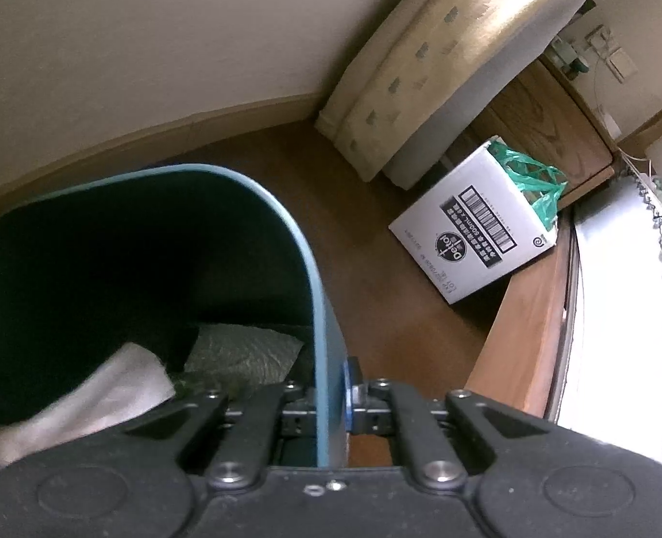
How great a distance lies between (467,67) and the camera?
47.9 centimetres

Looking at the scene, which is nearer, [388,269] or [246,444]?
[246,444]

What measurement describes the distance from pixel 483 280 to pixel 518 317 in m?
0.188

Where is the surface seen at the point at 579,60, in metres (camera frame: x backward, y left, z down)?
(-0.622, -0.627, -0.543)

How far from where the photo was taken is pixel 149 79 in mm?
350

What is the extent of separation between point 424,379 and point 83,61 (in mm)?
662

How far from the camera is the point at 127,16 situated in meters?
0.241

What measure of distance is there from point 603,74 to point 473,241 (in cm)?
66.6

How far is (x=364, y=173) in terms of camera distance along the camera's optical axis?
2.351 feet

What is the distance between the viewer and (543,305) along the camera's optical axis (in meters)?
0.428

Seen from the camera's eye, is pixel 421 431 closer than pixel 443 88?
Yes

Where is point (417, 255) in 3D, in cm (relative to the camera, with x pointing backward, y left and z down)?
(-69.3, -17.2, -2.6)

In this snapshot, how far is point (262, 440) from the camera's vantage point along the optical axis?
6.4 centimetres

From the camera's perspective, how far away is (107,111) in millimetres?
341

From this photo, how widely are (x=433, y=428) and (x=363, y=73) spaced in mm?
645

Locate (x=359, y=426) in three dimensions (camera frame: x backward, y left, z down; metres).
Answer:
(-0.089, -0.007, 0.042)

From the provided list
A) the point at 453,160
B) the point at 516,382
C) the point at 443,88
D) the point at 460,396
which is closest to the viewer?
the point at 460,396

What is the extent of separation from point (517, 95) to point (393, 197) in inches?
13.98

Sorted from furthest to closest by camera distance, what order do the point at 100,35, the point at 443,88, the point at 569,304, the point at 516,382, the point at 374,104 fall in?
1. the point at 374,104
2. the point at 443,88
3. the point at 569,304
4. the point at 516,382
5. the point at 100,35

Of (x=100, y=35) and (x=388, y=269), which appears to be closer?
(x=100, y=35)

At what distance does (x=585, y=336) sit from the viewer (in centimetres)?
35.1

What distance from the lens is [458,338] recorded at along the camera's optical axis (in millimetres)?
673

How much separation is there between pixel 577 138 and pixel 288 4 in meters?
0.575
